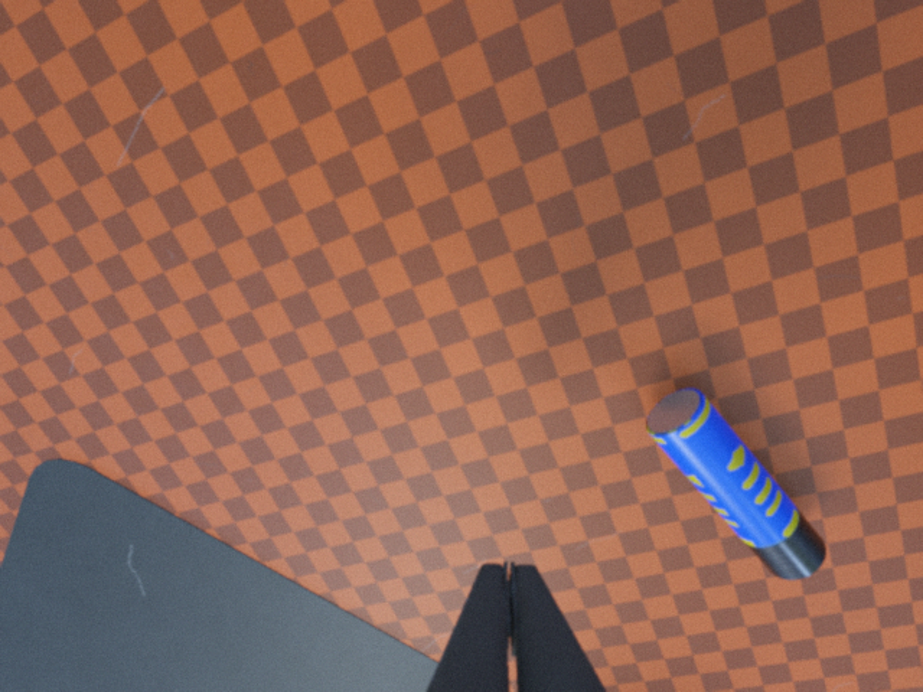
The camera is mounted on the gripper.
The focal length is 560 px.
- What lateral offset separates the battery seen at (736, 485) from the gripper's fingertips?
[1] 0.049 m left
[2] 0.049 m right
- [2] 0.049 m right
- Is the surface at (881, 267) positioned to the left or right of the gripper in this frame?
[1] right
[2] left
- [1] right
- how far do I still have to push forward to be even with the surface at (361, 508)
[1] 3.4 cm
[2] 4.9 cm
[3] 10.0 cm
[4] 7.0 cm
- [1] 3.4 cm
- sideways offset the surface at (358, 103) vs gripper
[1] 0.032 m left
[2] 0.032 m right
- [1] 0.032 m left
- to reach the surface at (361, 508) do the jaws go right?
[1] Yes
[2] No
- [2] No
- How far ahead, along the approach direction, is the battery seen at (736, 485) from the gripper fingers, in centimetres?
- 1.4 cm
